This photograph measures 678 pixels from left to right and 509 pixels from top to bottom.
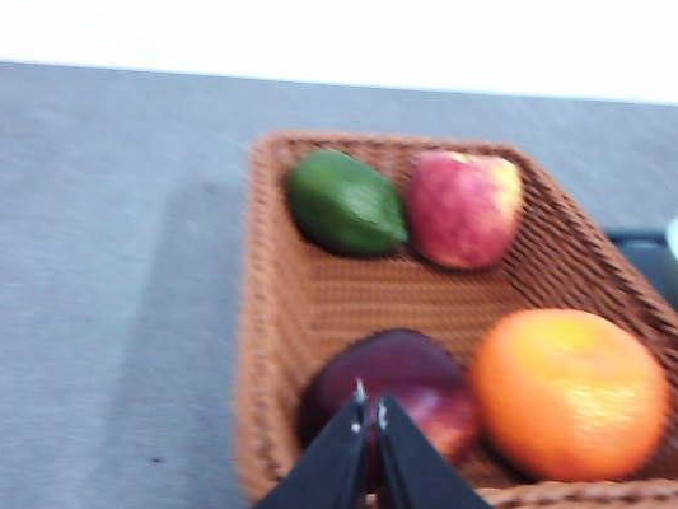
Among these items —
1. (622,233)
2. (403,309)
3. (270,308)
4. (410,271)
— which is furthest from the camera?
(622,233)

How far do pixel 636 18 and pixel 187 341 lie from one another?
67.1 cm

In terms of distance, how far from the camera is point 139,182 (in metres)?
0.454

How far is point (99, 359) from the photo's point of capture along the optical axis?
0.974ft

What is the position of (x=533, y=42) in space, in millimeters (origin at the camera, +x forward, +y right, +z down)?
(697, 236, -256)

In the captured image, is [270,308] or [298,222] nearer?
[270,308]

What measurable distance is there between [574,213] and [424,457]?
0.282 meters

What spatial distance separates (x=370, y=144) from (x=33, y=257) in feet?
0.736

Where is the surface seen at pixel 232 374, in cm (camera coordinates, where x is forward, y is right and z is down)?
(29.5, -5.4, 6.1)

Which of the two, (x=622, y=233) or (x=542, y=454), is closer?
(x=542, y=454)

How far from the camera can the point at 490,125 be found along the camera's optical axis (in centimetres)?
63.4

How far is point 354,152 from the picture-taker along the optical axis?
40.6 cm

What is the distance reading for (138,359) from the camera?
0.981ft

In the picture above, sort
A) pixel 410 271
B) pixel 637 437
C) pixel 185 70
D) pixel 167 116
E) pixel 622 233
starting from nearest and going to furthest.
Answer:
pixel 637 437 → pixel 410 271 → pixel 622 233 → pixel 167 116 → pixel 185 70

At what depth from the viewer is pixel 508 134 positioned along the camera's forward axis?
61.6 cm

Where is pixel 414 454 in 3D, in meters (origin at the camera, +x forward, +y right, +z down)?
(0.095, 0.013, 0.033)

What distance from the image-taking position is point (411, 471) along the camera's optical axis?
9.0 cm

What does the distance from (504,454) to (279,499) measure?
0.558ft

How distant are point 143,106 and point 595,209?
1.422 feet

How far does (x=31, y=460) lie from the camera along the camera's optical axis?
246 millimetres

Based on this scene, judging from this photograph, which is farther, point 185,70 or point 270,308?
point 185,70

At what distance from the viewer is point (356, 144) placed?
404mm

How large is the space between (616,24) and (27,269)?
68.4cm
